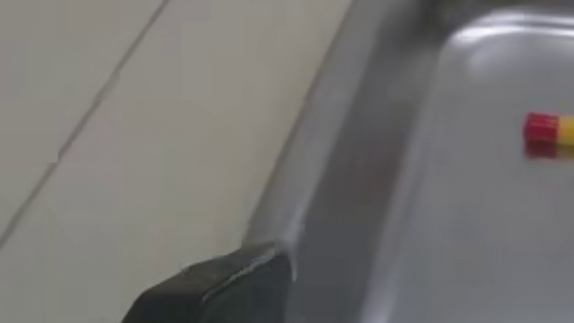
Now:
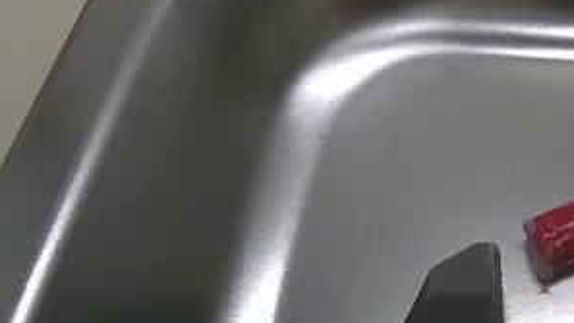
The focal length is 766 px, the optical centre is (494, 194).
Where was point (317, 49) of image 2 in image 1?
[466, 23]
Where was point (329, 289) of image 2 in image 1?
[476, 127]
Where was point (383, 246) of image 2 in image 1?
[502, 111]
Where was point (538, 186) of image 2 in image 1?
out of view
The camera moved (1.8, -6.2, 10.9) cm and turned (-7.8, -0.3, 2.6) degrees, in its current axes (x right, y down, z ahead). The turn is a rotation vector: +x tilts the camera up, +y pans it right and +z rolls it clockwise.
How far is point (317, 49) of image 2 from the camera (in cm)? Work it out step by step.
In image 1: (466, 23)
Lens distortion: small
With the camera's turn undone = (466, 23) rotated by (7.8, 0.3, -2.6) degrees = (458, -89)
Parallax in x = 458 - 317 = 141 px
Pixels from centre = 458 - 494 = -36 px
Depth = (focal length * move right - pixels from centre * move ahead) / parallax = (766 * 1.8 - (-36) * 10.9) / 141 = (1378.8 - (-392.4)) / 141 = 1771.2 / 141 = 12.6 cm
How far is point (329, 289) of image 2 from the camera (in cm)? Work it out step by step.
In image 1: (476, 127)
Lens distortion: small
With the camera's turn undone = (476, 127) rotated by (7.8, 0.3, -2.6) degrees = (474, 21)
Parallax in y = 21 - 289 = -268 px
Pixels from centre = 21 - 194 = -173 px
Depth = (focal length * move down - pixels from centre * move ahead) / parallax = (766 * (-6.2) - (-173) * 10.9) / (-268) = (-4749.2 - (-1885.7)) / (-268) = -2863.5 / (-268) = 10.7 cm
